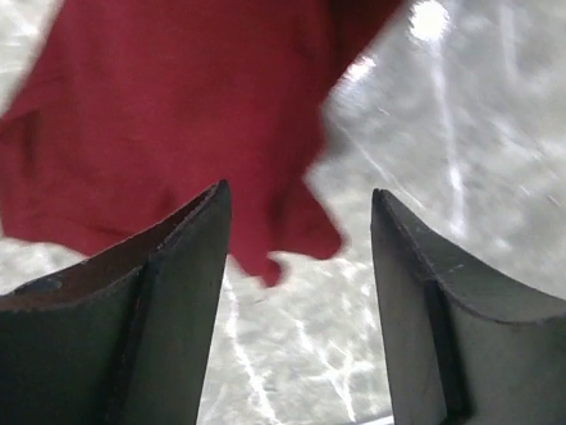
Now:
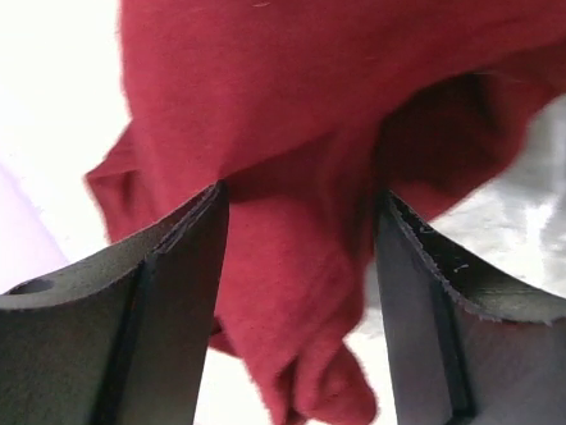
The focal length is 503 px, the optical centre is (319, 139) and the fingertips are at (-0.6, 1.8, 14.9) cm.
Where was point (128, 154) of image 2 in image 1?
[35, 95]
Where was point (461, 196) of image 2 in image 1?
[382, 22]
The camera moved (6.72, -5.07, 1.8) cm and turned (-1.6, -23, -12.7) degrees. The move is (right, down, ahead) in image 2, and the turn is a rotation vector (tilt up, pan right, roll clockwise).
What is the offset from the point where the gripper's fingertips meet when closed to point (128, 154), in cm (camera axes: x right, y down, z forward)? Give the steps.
Match in image 1: (35, 95)
Lens distortion: small
Corrected for the turn = (35, 95) rotated by (1.6, 23, 12.7) degrees = (276, 53)
Parallax in x = 276 − 128 = 148 px
Pixels from centre = 276 − 319 = -43 px
Depth = (focal length × move right − pixels from centre × move ahead) ÷ parallax = (503 × 6.72 − (-43) × 1.8) ÷ 148 = (3380.16 − (-77.4)) ÷ 148 = 3457.56 ÷ 148 = 23.4 cm
Right of the camera = (x − centre x) × depth ÷ focal length = (128 − 319) × 23.4 ÷ 503 = -8.9 cm
Down from the camera = (y − centre y) × depth ÷ focal length = (154 − 139) × 23.4 ÷ 503 = 0.7 cm
From the fingertips = (right, down, depth) − fingertips = (-8.9, 0.7, 23.4) − (-0.6, 1.8, 14.9) = (-8.3, -1.1, 8.5) cm
Between the fingers? no
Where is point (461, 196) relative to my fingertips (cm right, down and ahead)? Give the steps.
Match in image 1: (382, 22)
Lens distortion: small
Corrected for the turn = (382, 22) rotated by (1.6, 23, 12.7) degrees = (643, 32)
Parallax in x = 643 − 461 = 182 px
Pixels from centre = 643 − 319 = 324 px
Depth = (focal length × move right − pixels from centre × move ahead) ÷ parallax = (503 × 6.72 − 324 × 1.8) ÷ 182 = (3380.16 − 583.2) ÷ 182 = 2796.96 ÷ 182 = 15.4 cm
Right of the camera = (x − centre x) × depth ÷ focal length = (461 − 319) × 15.4 ÷ 503 = 4.3 cm
Down from the camera = (y − centre y) × depth ÷ focal length = (196 − 139) × 15.4 ÷ 503 = 1.7 cm
From the fingertips = (right, down, depth) − fingertips = (4.3, 1.7, 15.4) − (-0.6, 1.8, 14.9) = (4.9, -0.1, 0.5) cm
Between the fingers? maybe
